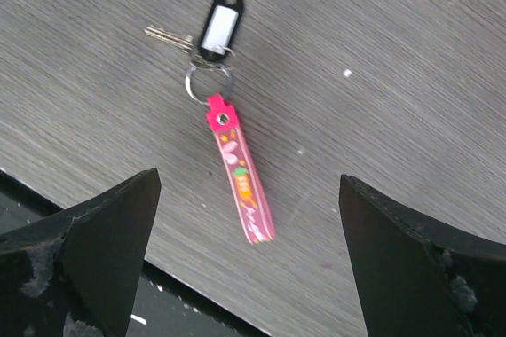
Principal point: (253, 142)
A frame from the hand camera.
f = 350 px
Report x, y, z in cm for the key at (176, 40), relative to the camera, with axes x right, y down, z forward. -5.1, -6.7, 22.8
Report x, y, z in cm for the white label, relative to the camera, with axes x right, y down, z forward. -2.1, -7.5, 22.4
